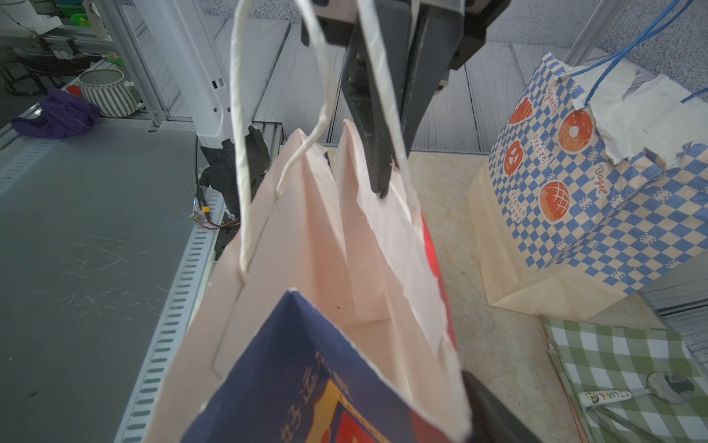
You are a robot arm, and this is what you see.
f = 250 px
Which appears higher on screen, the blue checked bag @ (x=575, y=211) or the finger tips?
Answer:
the blue checked bag @ (x=575, y=211)
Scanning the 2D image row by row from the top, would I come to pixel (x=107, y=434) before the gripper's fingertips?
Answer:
no
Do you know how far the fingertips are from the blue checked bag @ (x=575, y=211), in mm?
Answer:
about 320mm
